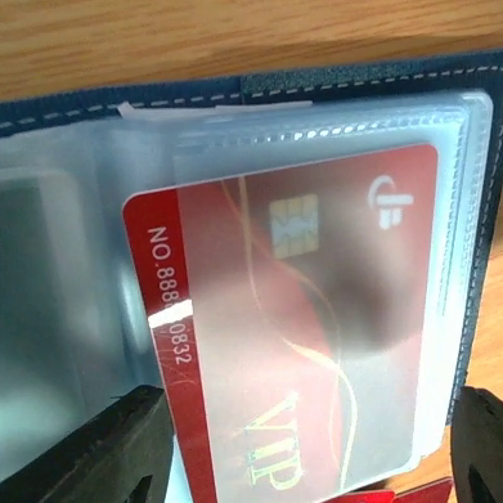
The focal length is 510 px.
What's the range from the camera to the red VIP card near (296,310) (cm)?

9.1 cm

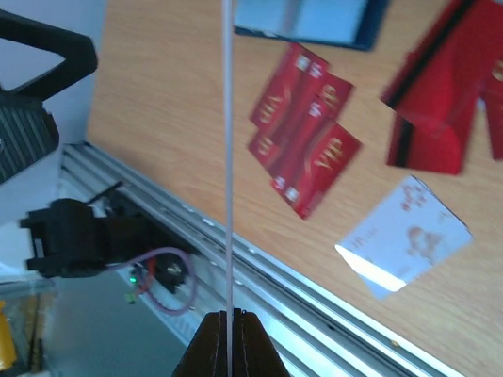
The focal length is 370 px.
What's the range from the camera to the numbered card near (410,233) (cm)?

27.4 cm

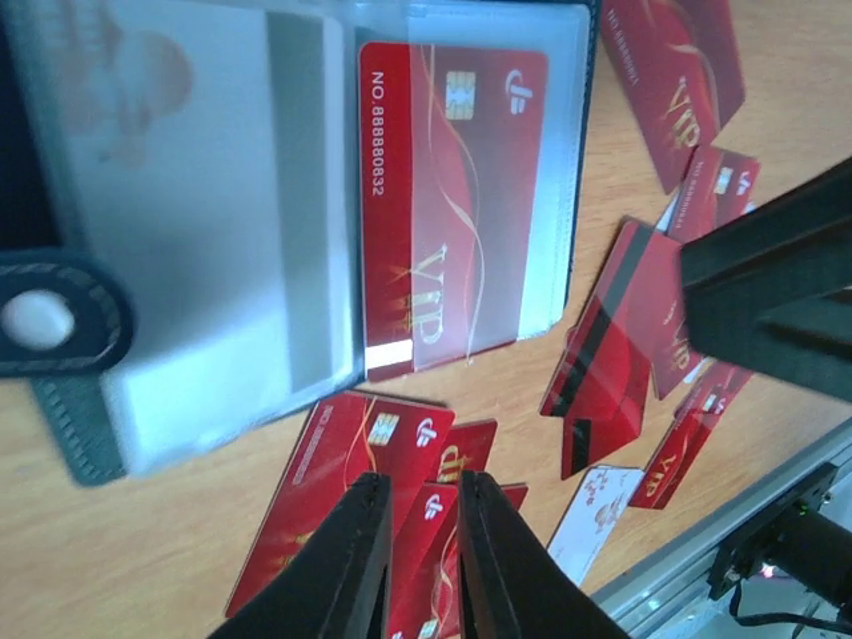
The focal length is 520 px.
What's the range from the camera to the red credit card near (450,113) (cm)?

12.6 cm

